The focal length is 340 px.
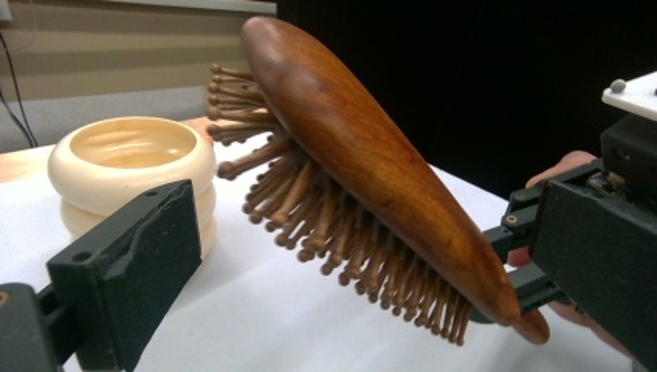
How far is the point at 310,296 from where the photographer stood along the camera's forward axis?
0.269 meters

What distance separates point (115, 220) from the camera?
6.7 cm

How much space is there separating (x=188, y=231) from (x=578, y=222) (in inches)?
3.62

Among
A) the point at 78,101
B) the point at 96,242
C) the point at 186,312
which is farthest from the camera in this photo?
the point at 78,101

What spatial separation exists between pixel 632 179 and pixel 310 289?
0.218 meters

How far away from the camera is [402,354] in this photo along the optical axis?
241mm

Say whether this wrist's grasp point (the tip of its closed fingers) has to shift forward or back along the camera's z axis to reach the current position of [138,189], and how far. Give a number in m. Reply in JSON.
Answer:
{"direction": "forward", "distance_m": 0.090}

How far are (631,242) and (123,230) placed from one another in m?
0.098

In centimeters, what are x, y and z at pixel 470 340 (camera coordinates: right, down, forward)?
(11.2, 12.1, 26.0)

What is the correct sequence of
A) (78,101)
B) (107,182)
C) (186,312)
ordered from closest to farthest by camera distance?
1. (107,182)
2. (186,312)
3. (78,101)

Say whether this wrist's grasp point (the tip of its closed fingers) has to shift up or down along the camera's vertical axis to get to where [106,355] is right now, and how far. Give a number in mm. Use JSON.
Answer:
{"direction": "down", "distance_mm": 23}

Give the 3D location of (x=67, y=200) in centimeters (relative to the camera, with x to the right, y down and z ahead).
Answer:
(-16.5, 1.0, 21.1)

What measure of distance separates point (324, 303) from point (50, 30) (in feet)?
4.764

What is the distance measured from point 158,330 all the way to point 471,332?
233 millimetres

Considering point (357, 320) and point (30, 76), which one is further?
point (30, 76)

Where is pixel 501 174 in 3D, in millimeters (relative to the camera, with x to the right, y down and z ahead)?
(572, -35, 1097)

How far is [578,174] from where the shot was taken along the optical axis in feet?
0.617

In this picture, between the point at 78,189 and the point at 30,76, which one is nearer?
the point at 78,189

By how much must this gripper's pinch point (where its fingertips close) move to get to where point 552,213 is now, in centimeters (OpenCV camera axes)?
(4.6, 0.0, -2.9)

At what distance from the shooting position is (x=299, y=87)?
8.5 centimetres

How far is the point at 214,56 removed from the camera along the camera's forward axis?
160.0cm

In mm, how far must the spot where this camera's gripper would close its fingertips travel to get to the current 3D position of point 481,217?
339

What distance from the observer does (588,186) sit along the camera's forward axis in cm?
18.5

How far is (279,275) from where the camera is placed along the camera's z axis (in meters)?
0.282

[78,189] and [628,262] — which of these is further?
[78,189]

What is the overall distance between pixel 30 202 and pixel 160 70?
4.443ft

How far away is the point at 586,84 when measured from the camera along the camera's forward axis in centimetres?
89.4
